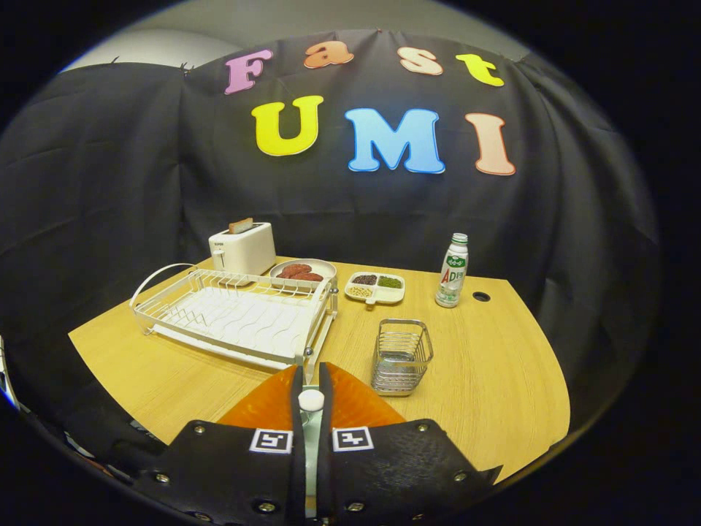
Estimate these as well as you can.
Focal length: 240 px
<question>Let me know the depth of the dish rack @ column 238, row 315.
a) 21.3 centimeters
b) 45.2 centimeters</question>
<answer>b</answer>
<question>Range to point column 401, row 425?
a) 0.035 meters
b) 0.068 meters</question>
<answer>b</answer>
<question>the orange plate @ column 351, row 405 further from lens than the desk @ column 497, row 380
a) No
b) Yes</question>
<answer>a</answer>
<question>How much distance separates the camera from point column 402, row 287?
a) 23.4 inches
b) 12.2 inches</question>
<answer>a</answer>
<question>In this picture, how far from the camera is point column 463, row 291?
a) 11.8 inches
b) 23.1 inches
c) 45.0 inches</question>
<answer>b</answer>
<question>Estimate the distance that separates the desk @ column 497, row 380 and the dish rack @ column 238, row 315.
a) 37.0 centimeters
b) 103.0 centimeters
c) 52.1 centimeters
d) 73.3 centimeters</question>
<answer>c</answer>
